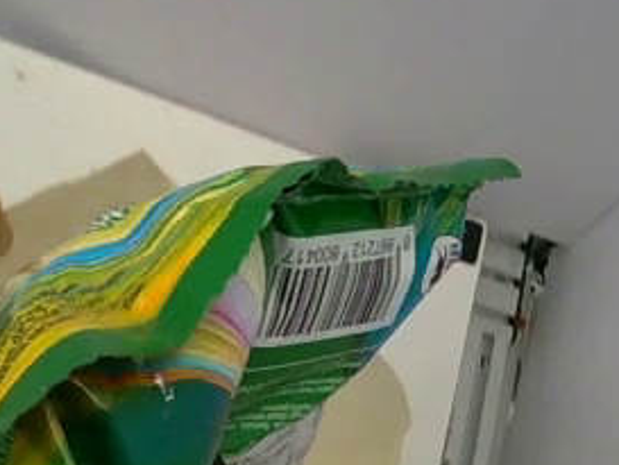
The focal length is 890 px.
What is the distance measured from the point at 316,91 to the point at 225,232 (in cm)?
46.5

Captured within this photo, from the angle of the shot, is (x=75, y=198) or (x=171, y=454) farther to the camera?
(x=75, y=198)

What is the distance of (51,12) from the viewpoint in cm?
56.9

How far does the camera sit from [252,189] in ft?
0.419

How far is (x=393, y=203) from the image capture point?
0.154m

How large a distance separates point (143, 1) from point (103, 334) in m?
0.479

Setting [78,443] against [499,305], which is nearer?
[78,443]

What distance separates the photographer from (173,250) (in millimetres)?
112

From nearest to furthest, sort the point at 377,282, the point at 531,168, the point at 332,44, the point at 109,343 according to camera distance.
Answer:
the point at 109,343, the point at 377,282, the point at 332,44, the point at 531,168

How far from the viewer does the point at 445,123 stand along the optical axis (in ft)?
1.874

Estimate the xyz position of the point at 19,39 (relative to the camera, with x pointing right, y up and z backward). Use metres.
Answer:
(-0.195, 0.129, -0.596)

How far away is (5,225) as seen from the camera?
511 millimetres

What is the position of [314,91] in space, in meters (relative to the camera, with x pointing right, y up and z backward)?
(0.001, 0.086, -0.574)

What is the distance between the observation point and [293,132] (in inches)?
23.98

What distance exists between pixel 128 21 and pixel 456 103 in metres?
0.205

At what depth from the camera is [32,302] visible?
0.346 ft

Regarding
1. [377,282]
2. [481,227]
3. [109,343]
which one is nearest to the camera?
[109,343]

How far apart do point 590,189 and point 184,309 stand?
52.0 centimetres

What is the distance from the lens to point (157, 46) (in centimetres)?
57.4

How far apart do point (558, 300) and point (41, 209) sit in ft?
1.116

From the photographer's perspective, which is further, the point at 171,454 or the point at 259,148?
the point at 259,148

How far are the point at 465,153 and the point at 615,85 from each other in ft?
0.329

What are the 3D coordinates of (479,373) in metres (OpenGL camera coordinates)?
(0.111, -0.094, -0.601)
